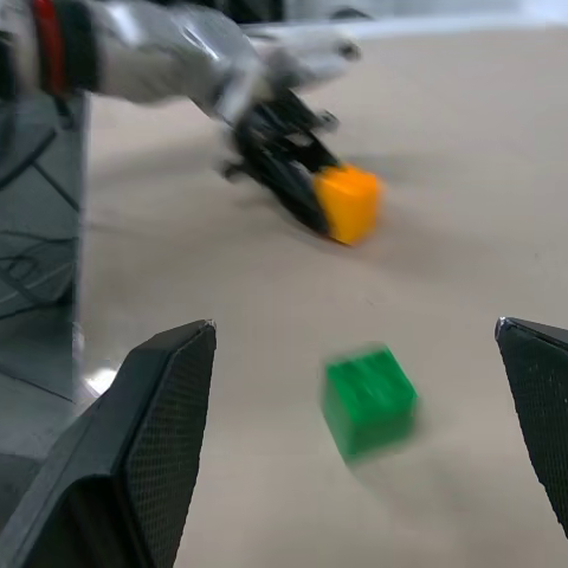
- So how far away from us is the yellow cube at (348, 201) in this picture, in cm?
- 30.5cm.
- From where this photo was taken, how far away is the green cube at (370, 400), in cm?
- Looks like 18.8cm.
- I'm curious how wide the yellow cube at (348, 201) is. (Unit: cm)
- Best guess: 4.0cm.
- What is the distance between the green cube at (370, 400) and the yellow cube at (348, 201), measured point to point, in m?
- Looks like 0.154m.
